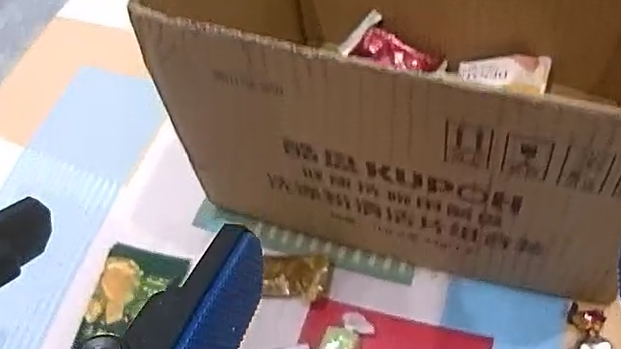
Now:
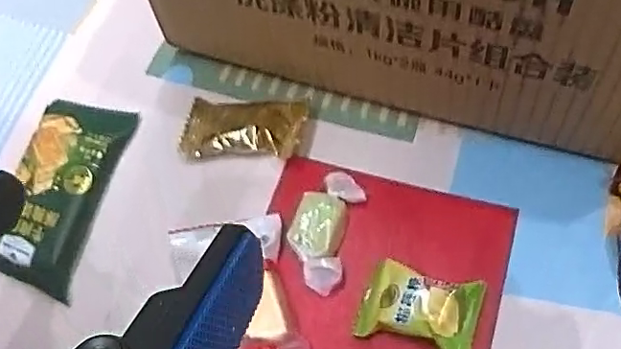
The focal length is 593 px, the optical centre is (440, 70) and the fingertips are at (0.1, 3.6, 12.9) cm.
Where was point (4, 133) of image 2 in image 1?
[72, 268]
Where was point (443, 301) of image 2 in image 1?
out of view
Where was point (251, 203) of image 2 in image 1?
[285, 334]
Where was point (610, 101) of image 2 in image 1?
[560, 262]
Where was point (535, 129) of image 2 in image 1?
[506, 276]
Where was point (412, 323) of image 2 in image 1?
out of view
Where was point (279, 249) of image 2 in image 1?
out of view
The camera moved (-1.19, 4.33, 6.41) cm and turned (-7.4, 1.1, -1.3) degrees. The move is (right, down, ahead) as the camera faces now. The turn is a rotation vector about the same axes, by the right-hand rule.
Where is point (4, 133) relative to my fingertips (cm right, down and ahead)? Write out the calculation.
Match in image 1: (72, 268)
Lens distortion: too large to triangulate
Depth: about 22.9 cm
Right of the camera: about -21.2 cm
Down from the camera: about 3.1 cm
Offset = (right, down, depth) - fingertips = (-21.2, 3.1, 22.9) - (0.1, 3.6, 12.9) = (-21.3, -0.5, 10.0) cm
Between the fingers? no
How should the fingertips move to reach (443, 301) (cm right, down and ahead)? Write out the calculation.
Match in image 1: out of view, so can't triangulate
Depth: about 18.8 cm
Right of the camera: about 0.1 cm
Down from the camera: about 7.7 cm
Offset = (right, down, depth) - fingertips = (0.1, 7.7, 18.8) - (0.1, 3.6, 12.9) = (0.0, 4.1, 5.9) cm
Between the fingers? no
